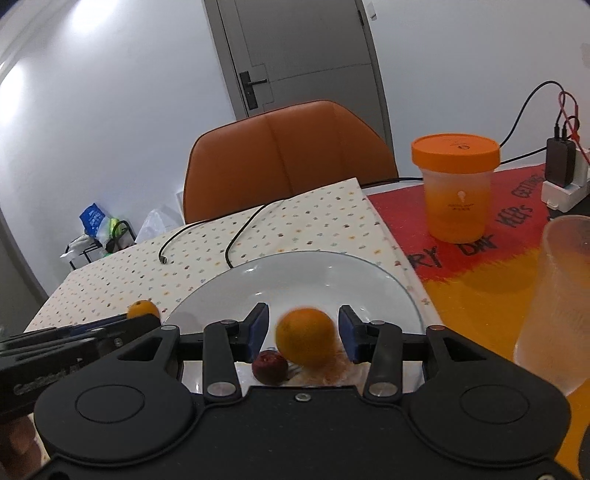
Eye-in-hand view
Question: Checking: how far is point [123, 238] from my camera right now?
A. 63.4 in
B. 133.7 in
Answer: A. 63.4 in

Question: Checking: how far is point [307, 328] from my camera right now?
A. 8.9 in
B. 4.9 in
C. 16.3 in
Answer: B. 4.9 in

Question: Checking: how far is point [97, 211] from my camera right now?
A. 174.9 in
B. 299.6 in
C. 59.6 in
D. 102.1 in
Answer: C. 59.6 in

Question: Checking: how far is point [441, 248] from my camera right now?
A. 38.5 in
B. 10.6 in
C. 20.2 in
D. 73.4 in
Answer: B. 10.6 in

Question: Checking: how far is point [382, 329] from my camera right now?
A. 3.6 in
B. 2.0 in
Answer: A. 3.6 in

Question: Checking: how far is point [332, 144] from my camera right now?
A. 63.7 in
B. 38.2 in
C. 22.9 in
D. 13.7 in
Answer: C. 22.9 in

